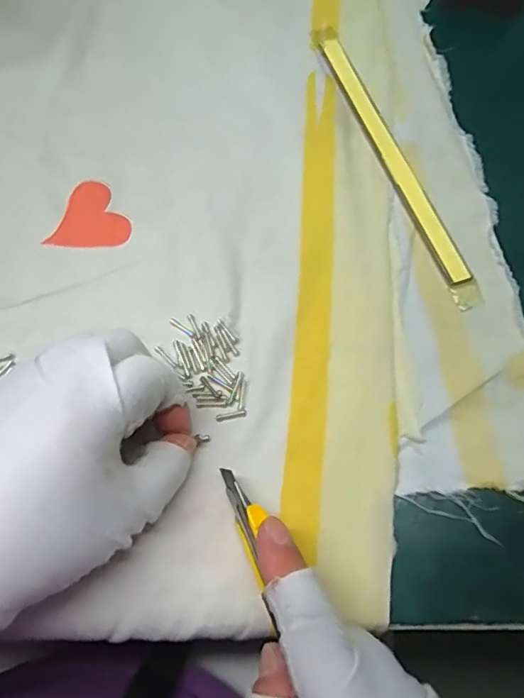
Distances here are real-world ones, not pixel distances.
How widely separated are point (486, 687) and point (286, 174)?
4.168 feet

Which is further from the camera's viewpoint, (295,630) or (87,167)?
(87,167)

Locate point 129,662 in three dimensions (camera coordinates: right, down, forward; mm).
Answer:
(-85, 203, 344)

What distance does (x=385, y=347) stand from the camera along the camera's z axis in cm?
26.7

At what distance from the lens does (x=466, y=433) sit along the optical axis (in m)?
0.251

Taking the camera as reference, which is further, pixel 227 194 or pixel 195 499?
pixel 227 194

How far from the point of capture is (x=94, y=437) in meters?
0.190

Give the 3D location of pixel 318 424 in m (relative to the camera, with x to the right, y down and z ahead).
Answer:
(0.027, 0.036, 0.254)

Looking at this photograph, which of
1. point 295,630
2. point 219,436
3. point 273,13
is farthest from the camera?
point 273,13

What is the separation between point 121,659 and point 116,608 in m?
0.151

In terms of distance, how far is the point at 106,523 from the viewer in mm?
198

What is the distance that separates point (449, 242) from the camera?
0.934 feet

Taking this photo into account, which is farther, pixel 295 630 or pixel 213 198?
pixel 213 198

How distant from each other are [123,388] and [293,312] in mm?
104

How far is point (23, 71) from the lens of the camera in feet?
1.108

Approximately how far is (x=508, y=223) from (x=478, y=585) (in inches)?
7.26

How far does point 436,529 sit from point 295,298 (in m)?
0.129

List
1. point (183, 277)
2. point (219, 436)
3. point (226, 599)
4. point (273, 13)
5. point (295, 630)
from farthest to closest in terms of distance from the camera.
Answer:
point (273, 13)
point (183, 277)
point (219, 436)
point (226, 599)
point (295, 630)

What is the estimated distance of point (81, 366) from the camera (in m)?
0.205

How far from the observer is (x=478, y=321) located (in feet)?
0.887

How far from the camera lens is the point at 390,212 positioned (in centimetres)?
29.5

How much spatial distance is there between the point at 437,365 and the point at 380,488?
2.63 inches

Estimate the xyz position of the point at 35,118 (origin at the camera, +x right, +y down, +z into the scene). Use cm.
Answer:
(-13.7, -14.0, 32.3)
